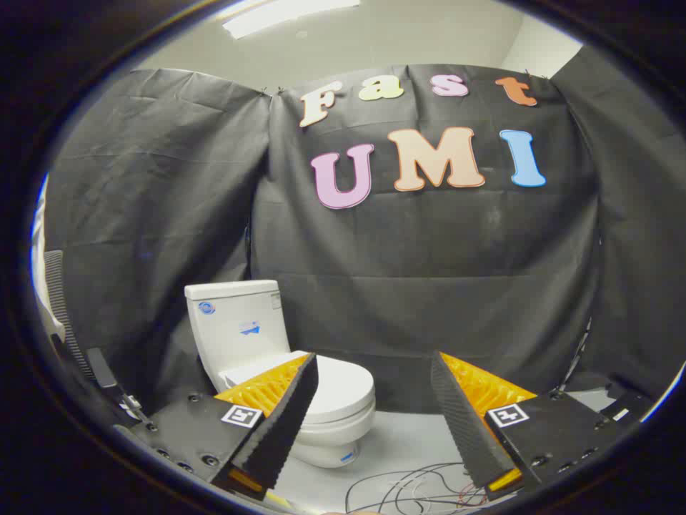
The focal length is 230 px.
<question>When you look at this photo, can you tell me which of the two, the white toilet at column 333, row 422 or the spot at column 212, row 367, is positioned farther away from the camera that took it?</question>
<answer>the spot at column 212, row 367</answer>
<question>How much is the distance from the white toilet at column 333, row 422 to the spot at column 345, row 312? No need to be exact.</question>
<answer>roughly 59 centimeters</answer>
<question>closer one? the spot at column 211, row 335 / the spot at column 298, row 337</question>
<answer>the spot at column 211, row 335</answer>
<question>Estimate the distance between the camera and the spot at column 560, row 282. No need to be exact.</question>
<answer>roughly 62 centimeters</answer>
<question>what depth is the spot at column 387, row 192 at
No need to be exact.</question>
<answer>roughly 88 centimeters</answer>
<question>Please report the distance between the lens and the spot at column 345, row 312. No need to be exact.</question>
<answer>roughly 97 centimeters</answer>
